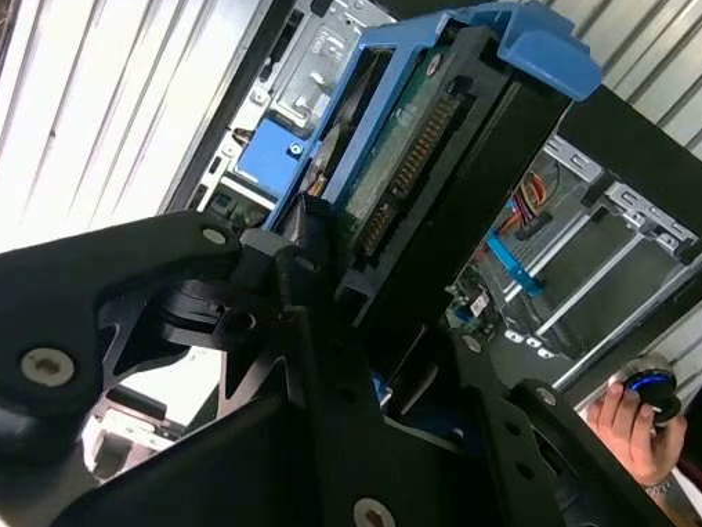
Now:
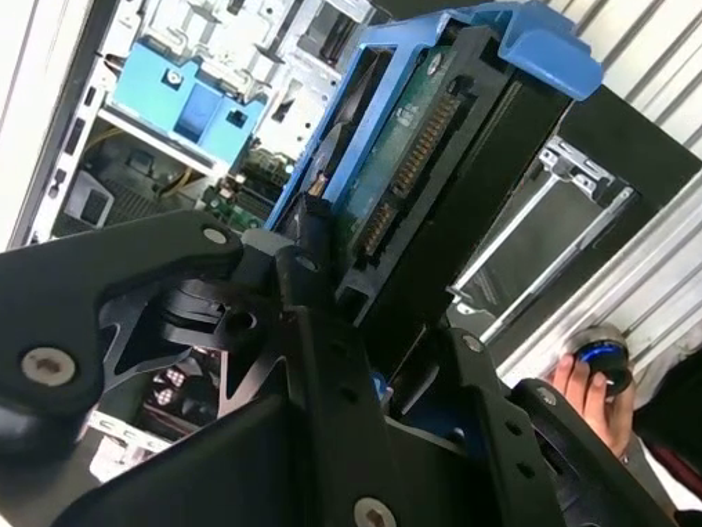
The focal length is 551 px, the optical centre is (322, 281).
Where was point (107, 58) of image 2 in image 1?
[235, 132]
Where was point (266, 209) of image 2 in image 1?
hidden
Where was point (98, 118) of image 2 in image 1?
[220, 184]
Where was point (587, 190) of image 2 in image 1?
[670, 247]
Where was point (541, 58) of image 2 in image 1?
moved
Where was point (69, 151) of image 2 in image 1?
hidden
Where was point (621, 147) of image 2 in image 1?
out of view
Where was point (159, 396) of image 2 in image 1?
hidden
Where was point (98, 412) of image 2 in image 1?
hidden
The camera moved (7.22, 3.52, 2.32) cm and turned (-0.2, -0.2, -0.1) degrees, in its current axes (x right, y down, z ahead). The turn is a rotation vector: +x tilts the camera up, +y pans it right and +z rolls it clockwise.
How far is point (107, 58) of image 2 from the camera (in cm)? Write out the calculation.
Match in image 1: (235, 132)
Lens distortion: small
Corrected for the turn = (235, 132) rotated by (0.2, 0.2, 0.1) degrees = (237, 130)
Shift in x = 237 − 107 = 130 px
Pixels from centre = 237 − 322 = -85 px
Depth = (focal length × move right − pixels from centre × move ahead) / shift = (551 × 7.22 − (-85) × 2.32) / 130 = (3978.22 − (-197.2)) / 130 = 4175.42 / 130 = 32.1 cm
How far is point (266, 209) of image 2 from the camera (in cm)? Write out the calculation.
Match in image 1: hidden, so can't triangulate
Depth ≈ 51.4 cm
